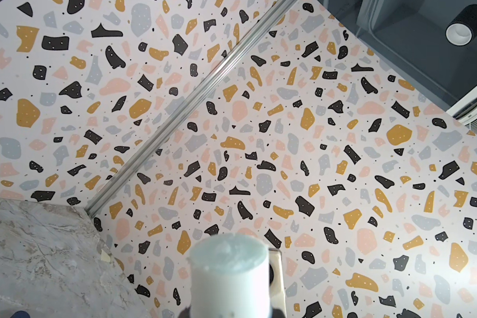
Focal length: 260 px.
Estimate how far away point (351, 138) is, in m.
0.74
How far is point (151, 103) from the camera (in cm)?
71.8
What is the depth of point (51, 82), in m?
0.50
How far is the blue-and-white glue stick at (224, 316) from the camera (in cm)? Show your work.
Actual size ≈ 2.4 cm
Edge pixels: (189, 317), (270, 316)
Size in pixels = √((270 - 189)² + (317 - 316)²) = 81 px
Depth = focal length × actual size / size in pixels = 260 × 2.4 / 81 = 7.7 cm
